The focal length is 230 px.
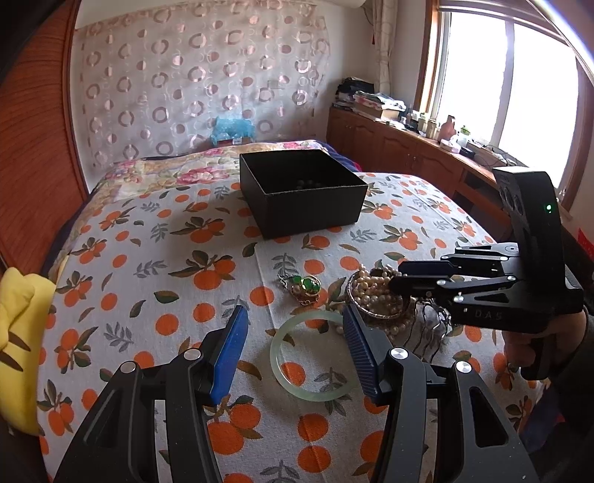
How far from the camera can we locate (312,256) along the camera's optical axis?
0.237 m

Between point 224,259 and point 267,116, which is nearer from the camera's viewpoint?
point 224,259

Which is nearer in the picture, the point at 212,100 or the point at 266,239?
the point at 266,239

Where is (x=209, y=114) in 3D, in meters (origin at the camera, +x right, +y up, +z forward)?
(-0.760, 1.210, 1.626)

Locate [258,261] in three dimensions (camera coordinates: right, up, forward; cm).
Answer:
(-3.8, -0.8, 22.6)

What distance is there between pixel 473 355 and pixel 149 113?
2.234 meters

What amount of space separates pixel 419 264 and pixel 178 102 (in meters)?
2.074

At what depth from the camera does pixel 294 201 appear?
8.95 inches

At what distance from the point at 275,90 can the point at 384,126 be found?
1.017 meters

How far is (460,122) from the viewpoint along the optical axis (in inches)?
44.22

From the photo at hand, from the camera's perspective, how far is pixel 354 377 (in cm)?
14.8

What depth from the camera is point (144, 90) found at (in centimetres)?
118.9

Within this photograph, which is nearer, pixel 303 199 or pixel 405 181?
pixel 303 199

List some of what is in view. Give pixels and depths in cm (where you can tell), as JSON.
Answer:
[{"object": "green-stone gold pendant", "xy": [305, 289], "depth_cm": 19.3}, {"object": "yellow plush", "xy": [19, 334]}, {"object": "pale green jade bangle", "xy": [314, 356]}, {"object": "black open box", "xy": [303, 193], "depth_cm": 22.4}]

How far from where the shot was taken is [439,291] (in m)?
0.150

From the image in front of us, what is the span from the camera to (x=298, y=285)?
19.4 cm

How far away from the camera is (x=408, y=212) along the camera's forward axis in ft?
1.089

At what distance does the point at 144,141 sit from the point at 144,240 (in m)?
1.943
